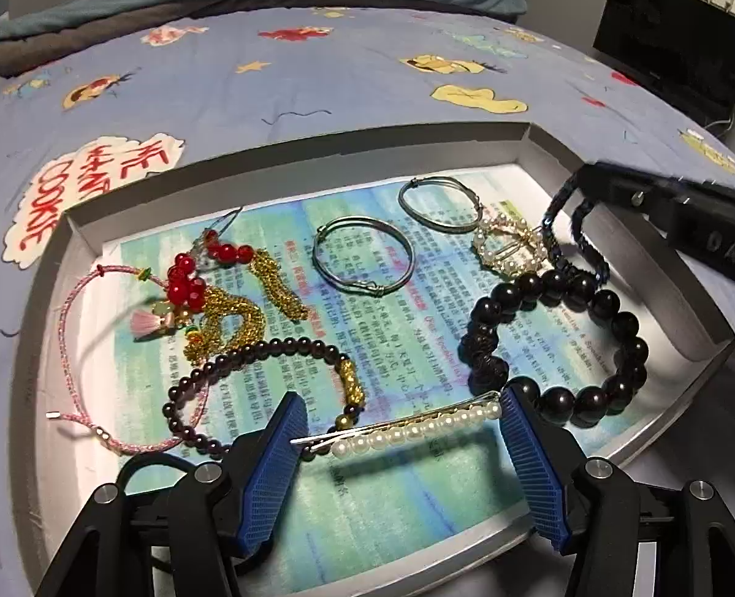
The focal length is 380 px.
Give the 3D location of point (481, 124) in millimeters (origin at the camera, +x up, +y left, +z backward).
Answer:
(109, -69, -209)

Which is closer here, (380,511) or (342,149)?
(380,511)

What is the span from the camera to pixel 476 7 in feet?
2.781

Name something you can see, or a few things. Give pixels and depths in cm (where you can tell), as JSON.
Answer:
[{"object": "pink cord", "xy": [65, 350]}, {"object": "cartoon sheet", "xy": [343, 81], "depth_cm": 34.1}, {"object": "printed paper", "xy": [380, 485], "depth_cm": 11.2}, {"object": "pearl brooch", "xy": [512, 247], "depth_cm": 18.5}, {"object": "small dark bead bracelet", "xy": [263, 388]}, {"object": "big black bead bracelet", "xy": [564, 345]}]

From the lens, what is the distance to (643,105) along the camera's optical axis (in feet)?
1.544

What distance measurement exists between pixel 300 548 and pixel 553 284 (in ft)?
0.497

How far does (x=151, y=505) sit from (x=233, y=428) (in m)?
0.053

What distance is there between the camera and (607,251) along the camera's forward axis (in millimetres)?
186

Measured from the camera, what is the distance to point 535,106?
344 mm

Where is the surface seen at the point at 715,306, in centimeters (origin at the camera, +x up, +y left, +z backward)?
(-0.4, -16.7, -12.4)

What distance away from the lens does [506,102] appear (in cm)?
33.6

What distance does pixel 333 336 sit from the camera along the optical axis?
0.488 feet

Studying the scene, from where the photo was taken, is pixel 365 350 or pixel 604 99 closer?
pixel 365 350

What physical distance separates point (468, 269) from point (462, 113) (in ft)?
0.657

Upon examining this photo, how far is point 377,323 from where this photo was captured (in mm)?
153

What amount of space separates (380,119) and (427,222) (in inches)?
5.42

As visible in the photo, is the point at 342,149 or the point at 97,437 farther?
the point at 342,149

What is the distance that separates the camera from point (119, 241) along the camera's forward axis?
0.565 feet
